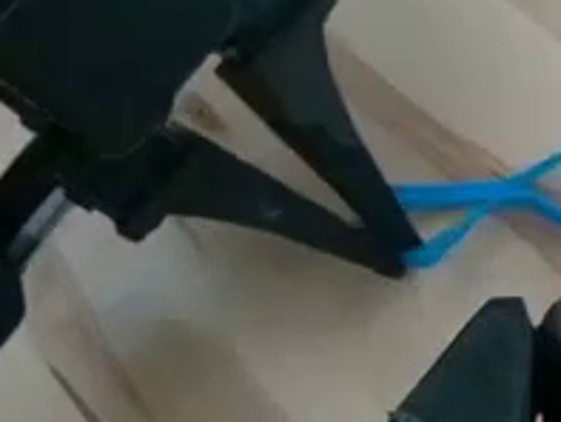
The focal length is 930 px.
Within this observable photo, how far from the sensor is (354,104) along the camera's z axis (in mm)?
287

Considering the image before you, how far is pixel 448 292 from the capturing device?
0.251 meters

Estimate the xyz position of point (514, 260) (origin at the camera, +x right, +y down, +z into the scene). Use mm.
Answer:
(64, 14, 248)

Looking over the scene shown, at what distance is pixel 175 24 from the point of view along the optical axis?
0.530 ft

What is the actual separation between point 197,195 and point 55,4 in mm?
74

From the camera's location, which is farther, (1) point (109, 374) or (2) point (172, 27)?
(1) point (109, 374)

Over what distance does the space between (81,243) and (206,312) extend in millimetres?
51

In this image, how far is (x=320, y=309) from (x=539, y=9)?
0.371ft

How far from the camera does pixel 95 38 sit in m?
0.159

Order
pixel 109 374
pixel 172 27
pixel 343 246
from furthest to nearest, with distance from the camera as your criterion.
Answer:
pixel 109 374
pixel 343 246
pixel 172 27

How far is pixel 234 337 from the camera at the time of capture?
0.270 meters

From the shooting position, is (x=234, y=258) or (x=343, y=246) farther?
(x=234, y=258)

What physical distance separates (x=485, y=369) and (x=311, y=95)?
0.494ft

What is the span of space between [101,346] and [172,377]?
0.026 metres

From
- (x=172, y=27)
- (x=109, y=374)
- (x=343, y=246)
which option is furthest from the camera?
(x=109, y=374)

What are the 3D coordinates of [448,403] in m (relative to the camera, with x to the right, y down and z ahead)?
(0.014, 0.016, 0.076)

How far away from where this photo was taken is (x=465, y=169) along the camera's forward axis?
0.867 ft

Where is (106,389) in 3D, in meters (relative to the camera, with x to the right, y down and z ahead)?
(-0.048, 0.051, 0.279)

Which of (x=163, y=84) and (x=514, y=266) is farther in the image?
(x=514, y=266)

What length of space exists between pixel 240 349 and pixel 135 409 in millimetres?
34

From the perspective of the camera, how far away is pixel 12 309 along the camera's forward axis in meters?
0.206

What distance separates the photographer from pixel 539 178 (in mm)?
254

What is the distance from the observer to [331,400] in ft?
0.826
